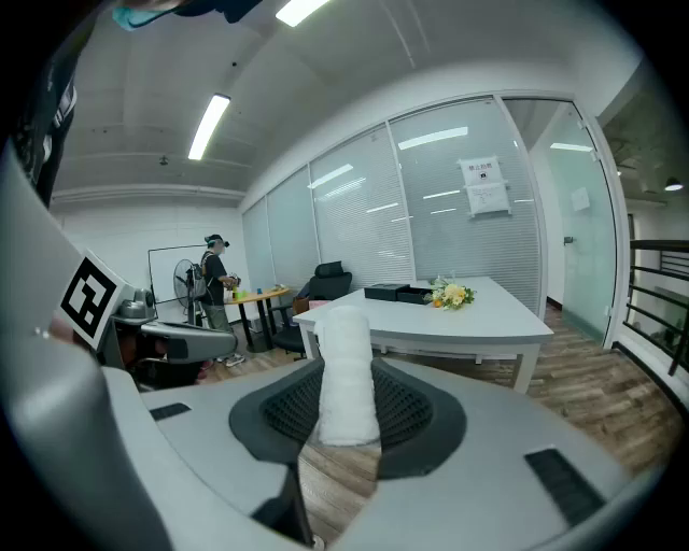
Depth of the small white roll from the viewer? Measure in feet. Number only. 0.3
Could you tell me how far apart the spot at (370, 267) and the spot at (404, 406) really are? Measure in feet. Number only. 5.4
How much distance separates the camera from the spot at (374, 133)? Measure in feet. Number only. 4.6
